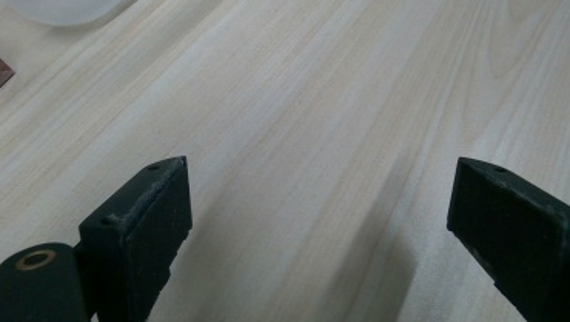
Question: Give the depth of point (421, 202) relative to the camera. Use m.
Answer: about 0.122 m

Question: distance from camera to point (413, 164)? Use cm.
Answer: about 12.8 cm

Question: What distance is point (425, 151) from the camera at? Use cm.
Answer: about 13.1 cm

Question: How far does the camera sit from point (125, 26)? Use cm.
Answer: about 14.4 cm

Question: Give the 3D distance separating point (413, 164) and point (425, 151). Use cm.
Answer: about 0.8 cm

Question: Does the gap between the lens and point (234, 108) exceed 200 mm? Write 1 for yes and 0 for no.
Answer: 0

